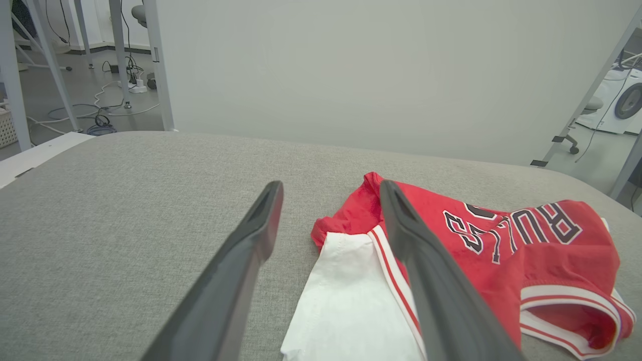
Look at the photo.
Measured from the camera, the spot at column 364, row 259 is 21.9 centimeters away.
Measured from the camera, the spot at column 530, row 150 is 77.0 centimeters away.
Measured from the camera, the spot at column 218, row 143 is 41.3 centimeters away.
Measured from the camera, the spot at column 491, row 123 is 71.1 centimeters away.
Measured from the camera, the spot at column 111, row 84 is 166.9 centimeters away.
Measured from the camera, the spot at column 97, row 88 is 154.4 centimeters away.
